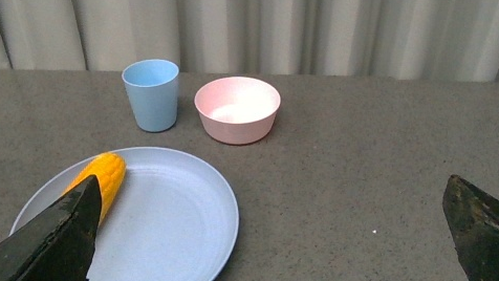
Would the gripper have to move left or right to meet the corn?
left
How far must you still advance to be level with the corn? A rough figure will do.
288 millimeters
